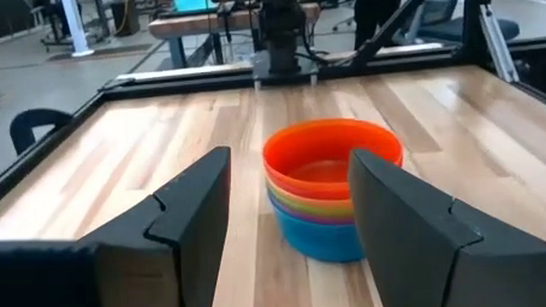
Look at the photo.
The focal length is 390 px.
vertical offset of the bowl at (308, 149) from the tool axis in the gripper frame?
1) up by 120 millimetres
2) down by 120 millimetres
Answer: 2
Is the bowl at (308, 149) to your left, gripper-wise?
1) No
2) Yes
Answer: 1
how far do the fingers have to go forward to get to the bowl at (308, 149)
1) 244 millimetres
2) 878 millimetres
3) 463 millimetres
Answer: 1
